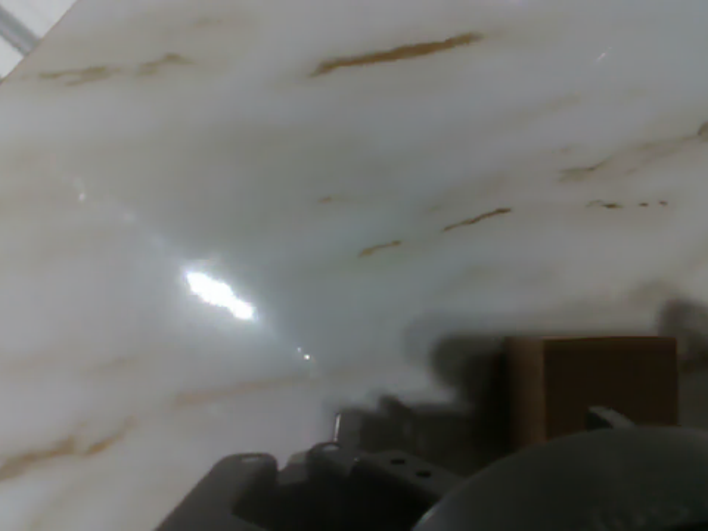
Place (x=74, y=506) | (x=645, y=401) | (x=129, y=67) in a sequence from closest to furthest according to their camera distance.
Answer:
(x=645, y=401) < (x=74, y=506) < (x=129, y=67)

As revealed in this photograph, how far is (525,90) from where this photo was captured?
1.158 ft

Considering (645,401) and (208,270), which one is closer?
(645,401)

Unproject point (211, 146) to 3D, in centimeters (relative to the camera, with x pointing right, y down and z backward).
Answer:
(-7.2, -6.0, -34.0)

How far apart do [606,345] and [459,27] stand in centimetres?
18.3

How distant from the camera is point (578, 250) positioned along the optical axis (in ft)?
1.136

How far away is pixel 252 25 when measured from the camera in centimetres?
34.7

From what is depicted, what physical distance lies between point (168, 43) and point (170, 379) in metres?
0.170

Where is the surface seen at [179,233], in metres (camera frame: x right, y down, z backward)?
(-0.087, -0.016, -0.335)

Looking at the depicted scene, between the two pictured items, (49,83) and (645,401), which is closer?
(645,401)

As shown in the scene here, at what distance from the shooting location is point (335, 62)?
0.348 metres

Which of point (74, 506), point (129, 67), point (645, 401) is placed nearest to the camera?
point (645, 401)

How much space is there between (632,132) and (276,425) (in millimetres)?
240

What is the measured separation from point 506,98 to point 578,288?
0.107 m

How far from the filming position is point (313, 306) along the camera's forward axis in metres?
0.335

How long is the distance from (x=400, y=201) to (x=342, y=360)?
87 millimetres

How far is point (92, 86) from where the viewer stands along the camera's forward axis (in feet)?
1.113

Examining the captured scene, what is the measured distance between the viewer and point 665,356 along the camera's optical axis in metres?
0.283

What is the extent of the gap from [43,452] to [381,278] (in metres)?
0.183

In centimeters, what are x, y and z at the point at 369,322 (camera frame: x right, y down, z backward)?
(0.8, 2.9, -33.6)

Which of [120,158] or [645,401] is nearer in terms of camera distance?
[645,401]

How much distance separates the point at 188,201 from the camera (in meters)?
0.337

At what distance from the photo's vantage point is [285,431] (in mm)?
329
